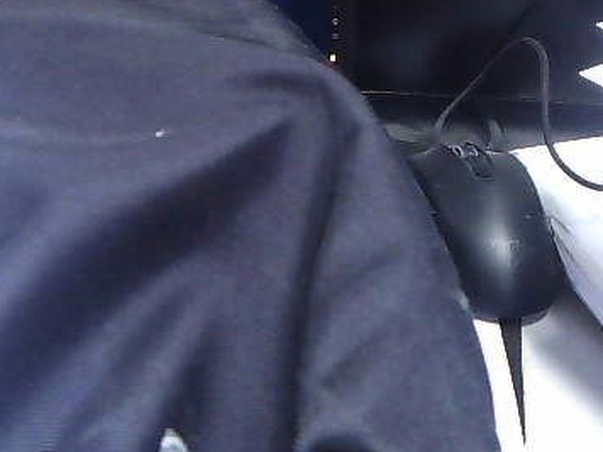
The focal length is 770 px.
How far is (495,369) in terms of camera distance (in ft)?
1.121

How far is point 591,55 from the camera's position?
0.432m

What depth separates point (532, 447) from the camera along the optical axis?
0.312 metres

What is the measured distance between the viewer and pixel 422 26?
428 mm

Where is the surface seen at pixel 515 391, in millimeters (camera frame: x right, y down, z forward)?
(87, 67, 334)

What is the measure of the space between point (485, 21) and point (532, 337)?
171 mm

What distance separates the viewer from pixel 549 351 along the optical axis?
1.167ft

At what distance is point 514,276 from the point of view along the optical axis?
0.353 m

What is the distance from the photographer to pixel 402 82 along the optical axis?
44.9 cm

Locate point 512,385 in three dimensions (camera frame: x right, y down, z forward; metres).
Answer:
(0.086, 0.065, 0.337)

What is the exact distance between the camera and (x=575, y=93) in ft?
1.476

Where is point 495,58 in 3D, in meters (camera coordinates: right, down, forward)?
(0.106, -0.093, 0.433)

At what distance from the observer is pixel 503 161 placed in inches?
14.54
